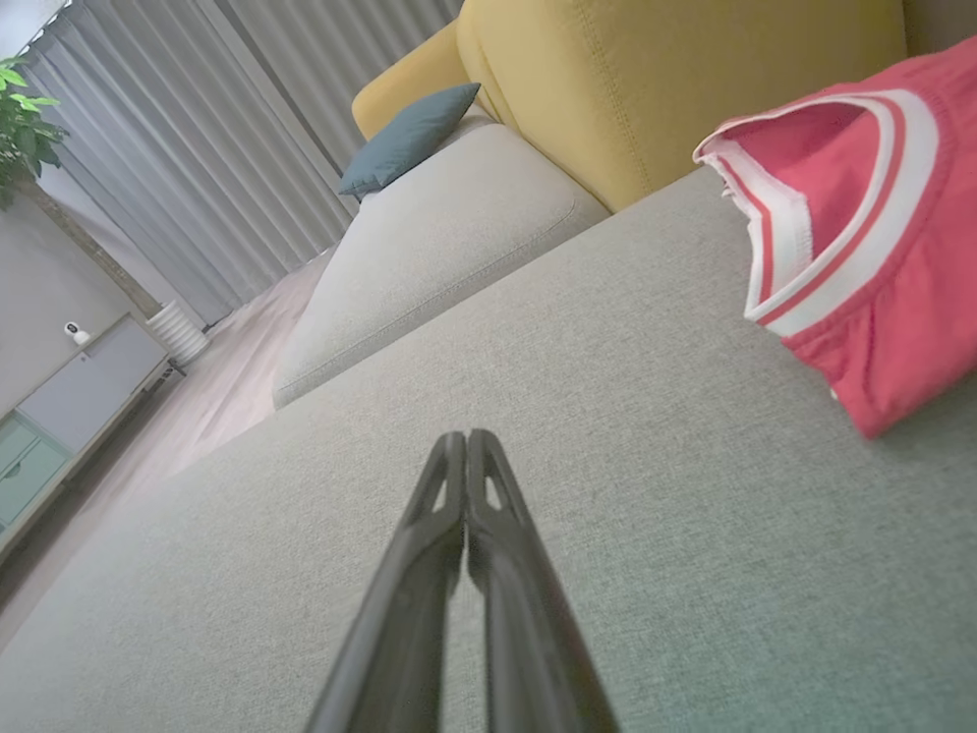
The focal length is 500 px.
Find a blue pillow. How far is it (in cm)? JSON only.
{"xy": [421, 125], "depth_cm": 161.7}
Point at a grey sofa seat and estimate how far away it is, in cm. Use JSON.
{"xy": [828, 581], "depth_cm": 15.3}
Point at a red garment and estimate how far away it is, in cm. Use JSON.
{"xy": [919, 181], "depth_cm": 16.7}
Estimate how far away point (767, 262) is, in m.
0.193
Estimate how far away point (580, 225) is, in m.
0.638
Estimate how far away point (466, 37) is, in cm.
159.2
